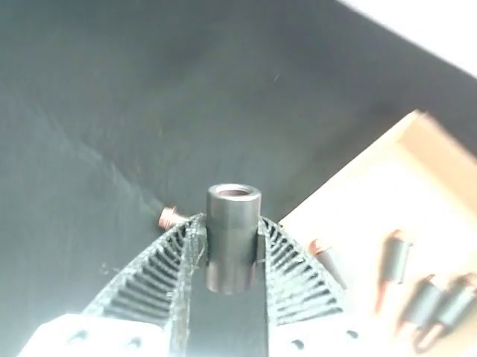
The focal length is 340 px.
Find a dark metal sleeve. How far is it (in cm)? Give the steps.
Position in the image: (232, 253)
Edges: (234, 184), (234, 293)
Span in pixels = 293 - 184 = 109 px
Physical span: about 4.1 cm
Depth = focal length * physical span / span in pixels = 340 * 4.1 / 109 = 12.8 cm
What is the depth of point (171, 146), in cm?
32.6
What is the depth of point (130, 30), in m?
0.363
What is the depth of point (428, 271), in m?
0.288
